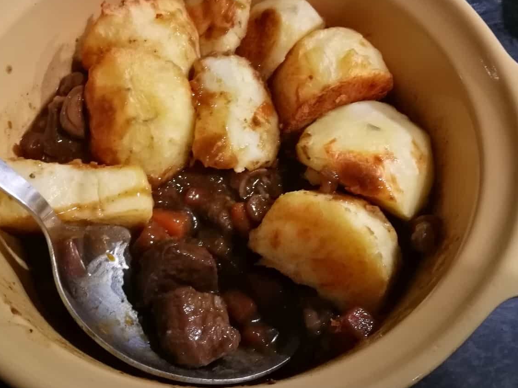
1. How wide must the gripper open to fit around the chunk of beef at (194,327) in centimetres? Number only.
3.0
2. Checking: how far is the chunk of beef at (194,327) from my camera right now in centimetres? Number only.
28.4
